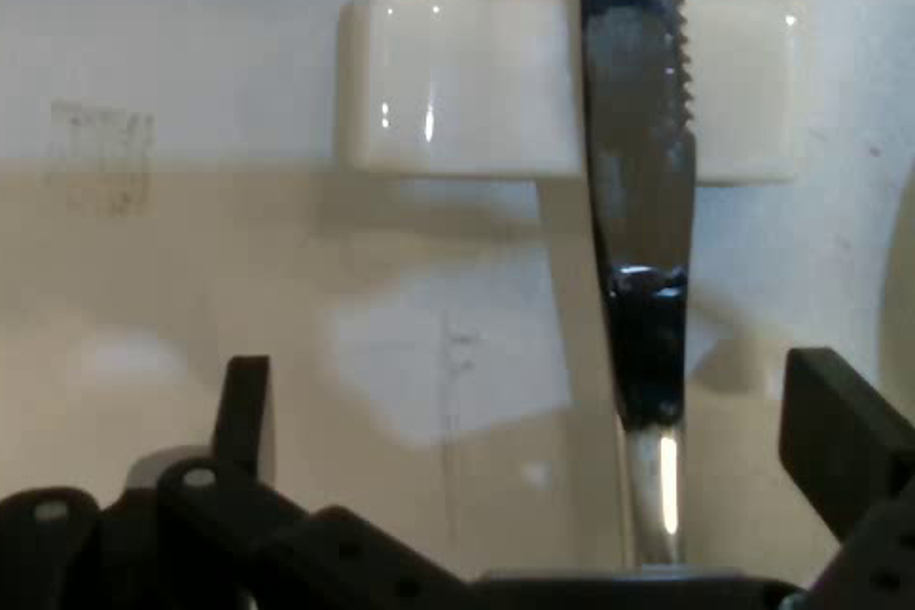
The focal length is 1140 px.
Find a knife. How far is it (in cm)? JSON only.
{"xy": [633, 114], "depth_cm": 19.1}
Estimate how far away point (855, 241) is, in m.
0.207
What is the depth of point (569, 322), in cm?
21.2
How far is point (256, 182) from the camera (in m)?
0.214
